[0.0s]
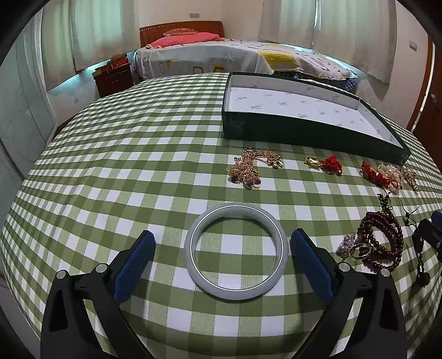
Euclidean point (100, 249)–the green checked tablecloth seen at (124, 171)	87 mm
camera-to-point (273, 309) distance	81 mm
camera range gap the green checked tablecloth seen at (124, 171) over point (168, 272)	61 mm
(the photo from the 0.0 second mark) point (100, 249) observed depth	103 mm
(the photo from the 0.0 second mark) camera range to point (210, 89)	310 mm
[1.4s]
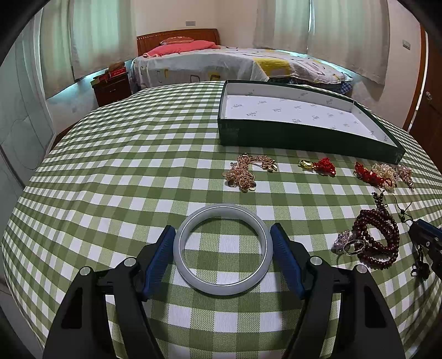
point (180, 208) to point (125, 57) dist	2436 mm
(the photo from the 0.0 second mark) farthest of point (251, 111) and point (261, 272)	point (251, 111)
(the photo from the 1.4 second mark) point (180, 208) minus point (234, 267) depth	34 mm
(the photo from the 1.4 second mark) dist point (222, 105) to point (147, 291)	235 mm
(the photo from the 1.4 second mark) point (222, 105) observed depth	226 mm
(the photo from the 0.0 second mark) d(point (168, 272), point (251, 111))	232 mm
